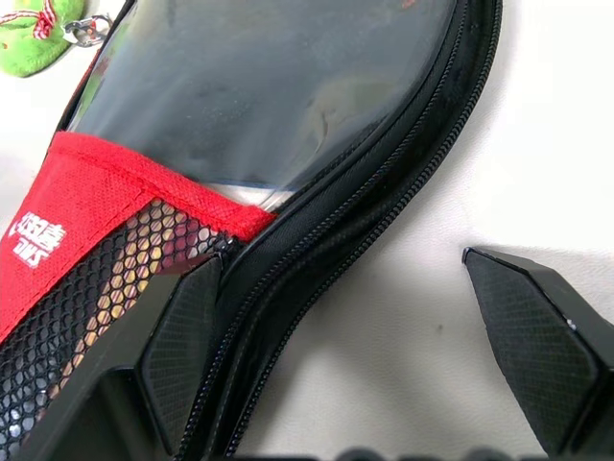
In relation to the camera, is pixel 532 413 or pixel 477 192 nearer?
pixel 532 413

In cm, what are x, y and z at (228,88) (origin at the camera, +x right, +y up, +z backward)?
(-2.4, 4.7, -12.6)

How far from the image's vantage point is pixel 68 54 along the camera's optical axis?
0.274 meters

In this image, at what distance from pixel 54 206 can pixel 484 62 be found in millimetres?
149

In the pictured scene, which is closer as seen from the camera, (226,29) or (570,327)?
(570,327)

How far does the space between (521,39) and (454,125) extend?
0.120 ft

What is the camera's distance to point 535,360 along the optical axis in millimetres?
74

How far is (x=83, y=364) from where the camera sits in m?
0.059

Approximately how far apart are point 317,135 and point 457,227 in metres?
0.047

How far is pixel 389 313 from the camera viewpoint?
10.3 cm

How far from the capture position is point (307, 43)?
12.5cm

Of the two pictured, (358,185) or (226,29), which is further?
(226,29)

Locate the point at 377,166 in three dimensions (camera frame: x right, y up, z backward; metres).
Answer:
(0.020, 0.017, -0.099)

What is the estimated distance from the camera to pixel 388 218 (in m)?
0.109

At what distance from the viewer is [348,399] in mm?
99

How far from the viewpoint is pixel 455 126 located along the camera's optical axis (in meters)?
0.111

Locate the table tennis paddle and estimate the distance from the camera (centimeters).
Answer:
(106,311), 11.1 centimeters

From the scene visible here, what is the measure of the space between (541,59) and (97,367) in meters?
0.137
